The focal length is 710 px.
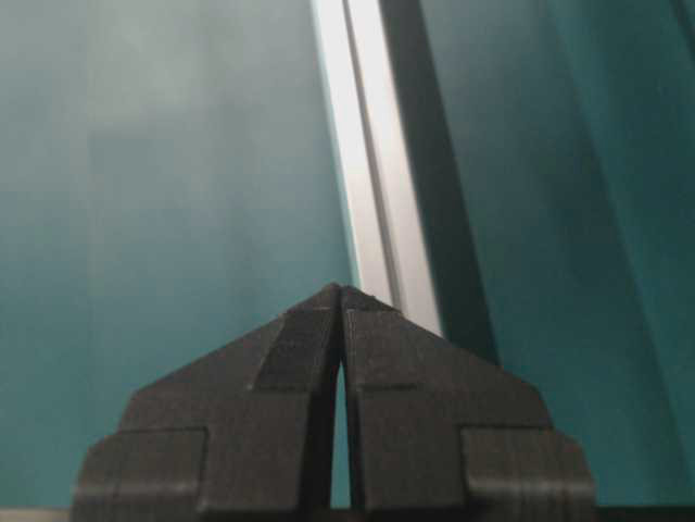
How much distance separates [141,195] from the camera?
1.258ft

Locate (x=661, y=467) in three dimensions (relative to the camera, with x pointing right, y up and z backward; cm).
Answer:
(13.3, -8.2, -29.5)

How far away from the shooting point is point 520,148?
1.137 ft

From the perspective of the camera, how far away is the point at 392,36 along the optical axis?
37.8cm

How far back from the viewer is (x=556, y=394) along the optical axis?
312mm

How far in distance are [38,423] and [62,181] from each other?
13.4 centimetres

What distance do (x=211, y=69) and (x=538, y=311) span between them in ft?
0.731

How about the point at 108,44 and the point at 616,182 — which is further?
the point at 108,44

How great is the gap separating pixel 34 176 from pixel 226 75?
124 mm

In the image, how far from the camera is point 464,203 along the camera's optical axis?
0.345 meters

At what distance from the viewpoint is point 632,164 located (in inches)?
13.12

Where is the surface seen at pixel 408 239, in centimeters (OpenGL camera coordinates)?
(3.1, 1.5, -33.1)

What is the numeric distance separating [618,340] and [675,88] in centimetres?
12.7

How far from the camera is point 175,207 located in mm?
377

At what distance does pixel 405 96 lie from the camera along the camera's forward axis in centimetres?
36.7

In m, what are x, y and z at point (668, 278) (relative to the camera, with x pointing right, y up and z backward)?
(0.145, -0.003, -0.315)

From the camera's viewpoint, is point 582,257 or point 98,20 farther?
point 98,20

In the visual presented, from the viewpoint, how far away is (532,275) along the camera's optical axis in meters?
0.330

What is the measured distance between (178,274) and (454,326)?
0.144 meters

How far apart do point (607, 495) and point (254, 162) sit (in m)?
0.233

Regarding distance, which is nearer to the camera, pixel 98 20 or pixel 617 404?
pixel 617 404
